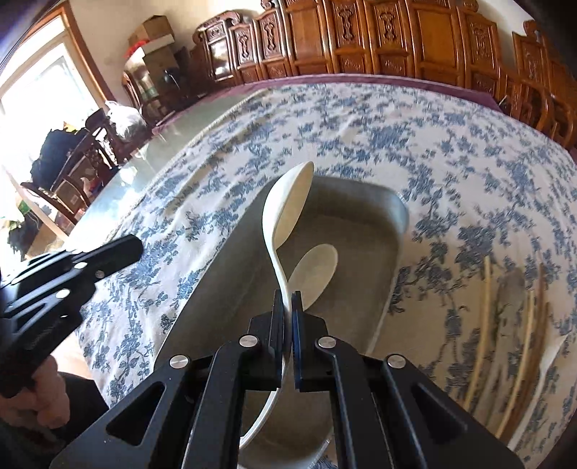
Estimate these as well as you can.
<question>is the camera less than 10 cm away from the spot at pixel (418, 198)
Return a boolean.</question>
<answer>False</answer>
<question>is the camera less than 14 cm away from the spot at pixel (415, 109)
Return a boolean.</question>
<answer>False</answer>
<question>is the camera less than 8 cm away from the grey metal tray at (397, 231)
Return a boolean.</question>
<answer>False</answer>
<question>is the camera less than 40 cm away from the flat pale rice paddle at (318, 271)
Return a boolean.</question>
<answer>True</answer>
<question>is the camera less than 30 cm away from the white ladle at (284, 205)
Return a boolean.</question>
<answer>True</answer>
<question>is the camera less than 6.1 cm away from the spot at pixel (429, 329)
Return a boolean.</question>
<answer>False</answer>
